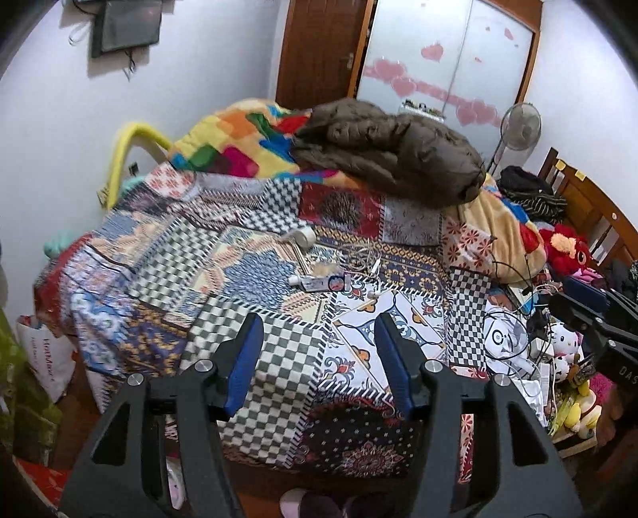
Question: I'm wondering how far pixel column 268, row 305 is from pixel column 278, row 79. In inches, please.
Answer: roughly 112.9 in

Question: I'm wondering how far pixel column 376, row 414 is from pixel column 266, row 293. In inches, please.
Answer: roughly 9.9 in

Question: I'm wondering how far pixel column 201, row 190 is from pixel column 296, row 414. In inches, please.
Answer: roughly 25.2 in

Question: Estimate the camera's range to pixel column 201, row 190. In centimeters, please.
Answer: Maybe 65.5 cm.

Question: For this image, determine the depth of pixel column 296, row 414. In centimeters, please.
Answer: 29.6 cm.

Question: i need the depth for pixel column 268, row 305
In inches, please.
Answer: I'd estimate 14.6 in.

